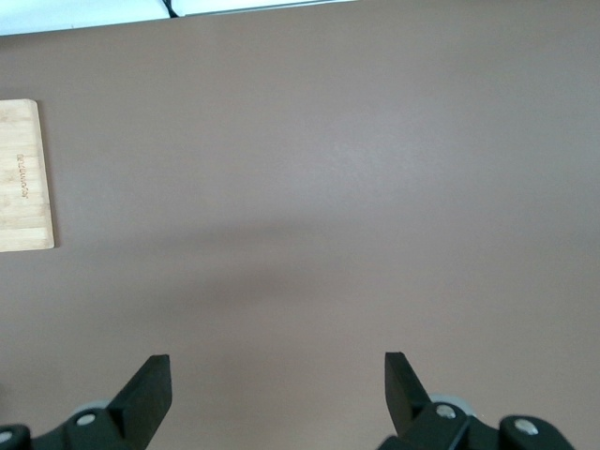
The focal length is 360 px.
I need to know: is the surface at 275,94 over 0.3 m from the camera? (Y/N) Answer: Y
More than 0.8 m between the camera and the surface at 509,134? (Y/N) Answer: N
How far off is the surface at 333,281 from whoever took this picture? Answer: 0.601 m
Find the distance between the surface at 480,95 and the camera. Answer: 0.570 m
Quick one: depth of the surface at 20,249? Answer: 0.589 m
